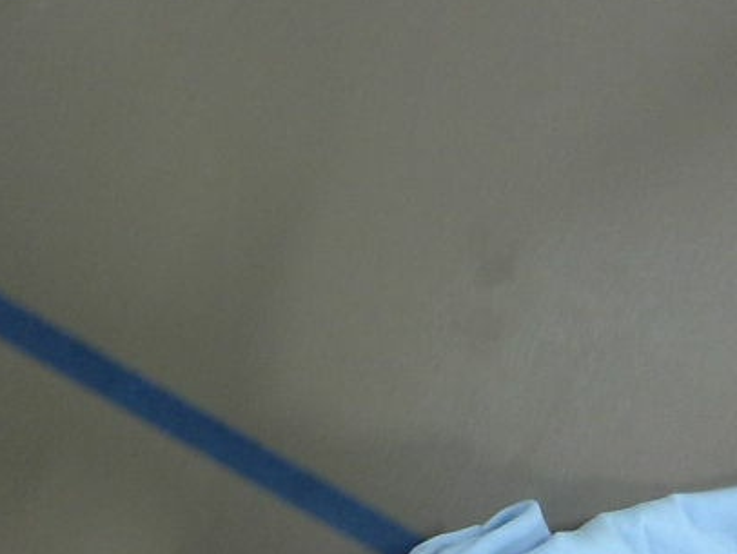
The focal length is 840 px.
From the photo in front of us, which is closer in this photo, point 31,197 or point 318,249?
point 31,197

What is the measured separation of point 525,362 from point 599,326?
3.0cm

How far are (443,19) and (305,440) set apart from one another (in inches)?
5.85

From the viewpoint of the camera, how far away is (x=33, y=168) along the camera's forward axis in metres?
0.226

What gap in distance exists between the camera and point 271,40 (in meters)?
0.263

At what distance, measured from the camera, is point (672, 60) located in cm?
31.7

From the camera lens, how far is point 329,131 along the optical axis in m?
0.261

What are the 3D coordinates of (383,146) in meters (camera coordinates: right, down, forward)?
(0.005, -0.041, 0.266)

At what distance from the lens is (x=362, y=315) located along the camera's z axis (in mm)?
248

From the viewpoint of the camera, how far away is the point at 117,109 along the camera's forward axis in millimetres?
239

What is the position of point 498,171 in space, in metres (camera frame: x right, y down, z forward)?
(0.041, -0.034, 0.278)

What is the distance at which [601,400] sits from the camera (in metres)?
0.267

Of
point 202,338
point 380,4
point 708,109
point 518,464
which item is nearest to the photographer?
point 202,338

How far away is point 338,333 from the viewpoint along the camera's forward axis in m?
0.244

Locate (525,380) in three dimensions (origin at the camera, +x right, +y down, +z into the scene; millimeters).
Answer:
(47, 31, 261)

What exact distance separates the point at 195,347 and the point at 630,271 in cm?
14.6

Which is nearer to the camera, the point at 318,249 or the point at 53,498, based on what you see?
the point at 53,498

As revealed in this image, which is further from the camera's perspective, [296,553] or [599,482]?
[599,482]

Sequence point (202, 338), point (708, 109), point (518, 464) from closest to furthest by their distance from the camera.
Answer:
point (202, 338), point (518, 464), point (708, 109)

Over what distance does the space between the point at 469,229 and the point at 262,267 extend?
69mm

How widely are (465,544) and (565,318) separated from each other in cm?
7.8

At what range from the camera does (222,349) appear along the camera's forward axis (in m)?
0.230

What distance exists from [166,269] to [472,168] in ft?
0.344
